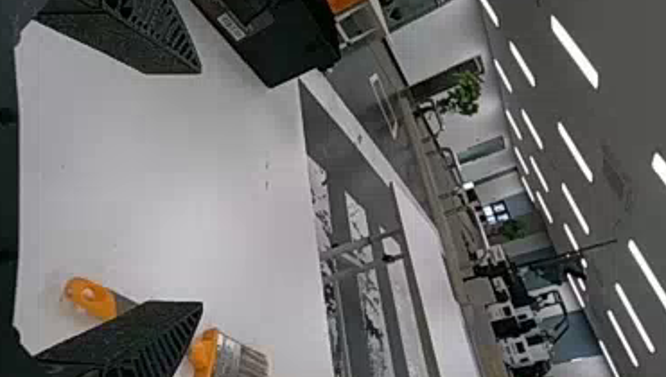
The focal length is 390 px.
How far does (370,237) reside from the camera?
1.602 meters

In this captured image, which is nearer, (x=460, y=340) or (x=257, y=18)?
(x=257, y=18)

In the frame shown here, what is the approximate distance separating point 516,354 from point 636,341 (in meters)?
2.315

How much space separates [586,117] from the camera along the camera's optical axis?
5644 millimetres

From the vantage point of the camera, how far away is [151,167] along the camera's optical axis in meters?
0.404

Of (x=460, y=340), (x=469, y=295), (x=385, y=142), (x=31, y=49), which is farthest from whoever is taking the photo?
(x=469, y=295)

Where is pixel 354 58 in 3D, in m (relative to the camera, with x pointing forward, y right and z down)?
(5.762, 0.322, -1.937)

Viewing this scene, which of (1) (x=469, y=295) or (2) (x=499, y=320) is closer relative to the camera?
(1) (x=469, y=295)

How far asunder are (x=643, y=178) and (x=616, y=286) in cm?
409.7

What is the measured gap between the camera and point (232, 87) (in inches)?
24.37

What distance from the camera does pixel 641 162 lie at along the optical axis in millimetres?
4350

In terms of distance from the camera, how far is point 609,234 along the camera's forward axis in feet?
21.828

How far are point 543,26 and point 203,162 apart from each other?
22.759ft

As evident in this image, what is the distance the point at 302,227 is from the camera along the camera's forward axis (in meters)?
0.654

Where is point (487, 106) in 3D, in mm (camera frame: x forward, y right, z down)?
(10163, 4091, -2171)

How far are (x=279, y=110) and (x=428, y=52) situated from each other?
9378 millimetres

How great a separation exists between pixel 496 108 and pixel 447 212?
4420mm

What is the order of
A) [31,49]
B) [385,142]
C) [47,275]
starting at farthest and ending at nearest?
[385,142] → [31,49] → [47,275]

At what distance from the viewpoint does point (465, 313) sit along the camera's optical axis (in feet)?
20.983

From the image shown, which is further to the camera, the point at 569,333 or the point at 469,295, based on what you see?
the point at 569,333

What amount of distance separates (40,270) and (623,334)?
424.95 inches

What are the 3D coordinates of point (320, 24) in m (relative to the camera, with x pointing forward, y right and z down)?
(0.783, -0.025, -0.332)

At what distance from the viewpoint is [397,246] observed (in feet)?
13.358
